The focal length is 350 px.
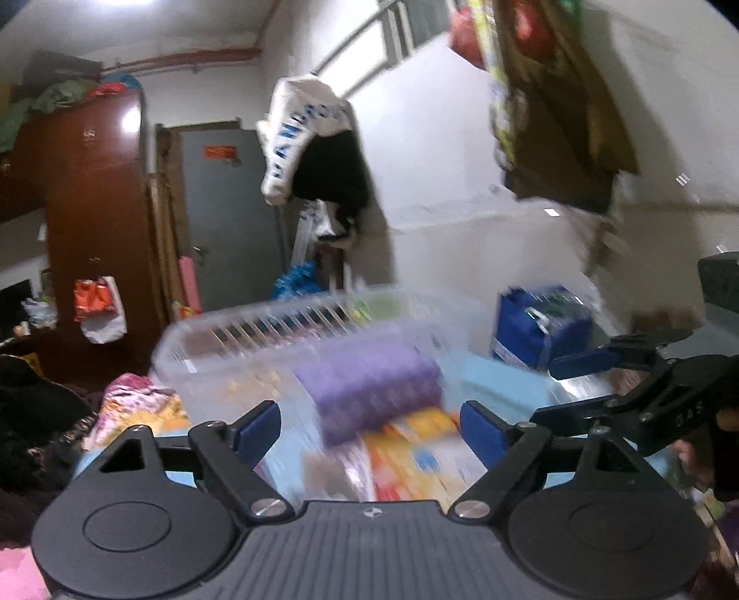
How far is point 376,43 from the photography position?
43.80 inches

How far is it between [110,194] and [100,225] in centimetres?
21.7

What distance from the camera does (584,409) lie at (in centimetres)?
15.5

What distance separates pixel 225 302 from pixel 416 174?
1.942m

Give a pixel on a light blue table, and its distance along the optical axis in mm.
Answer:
(504, 379), 440 mm

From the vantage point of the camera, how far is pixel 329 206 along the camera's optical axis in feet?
4.828

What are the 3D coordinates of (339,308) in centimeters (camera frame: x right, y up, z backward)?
(-3.8, 2.6, -42.7)

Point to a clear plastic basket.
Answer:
(240, 342)

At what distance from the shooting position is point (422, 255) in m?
1.259

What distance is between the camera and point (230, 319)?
14.36 inches

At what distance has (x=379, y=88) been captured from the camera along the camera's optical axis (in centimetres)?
120.3

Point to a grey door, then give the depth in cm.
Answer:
[227,217], 245.1 cm

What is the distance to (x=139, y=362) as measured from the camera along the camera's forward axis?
6.569 feet

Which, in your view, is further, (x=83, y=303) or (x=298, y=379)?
(x=83, y=303)

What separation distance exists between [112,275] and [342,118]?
1.772m

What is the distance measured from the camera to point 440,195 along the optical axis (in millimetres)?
1100

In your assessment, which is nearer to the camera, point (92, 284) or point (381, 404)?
point (381, 404)

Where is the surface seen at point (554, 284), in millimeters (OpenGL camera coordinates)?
(484, 117, -813)

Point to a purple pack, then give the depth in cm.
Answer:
(370, 388), 26.7 cm

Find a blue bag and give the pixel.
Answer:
(541,323)

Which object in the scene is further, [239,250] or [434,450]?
[239,250]

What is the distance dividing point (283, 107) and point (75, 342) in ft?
6.686
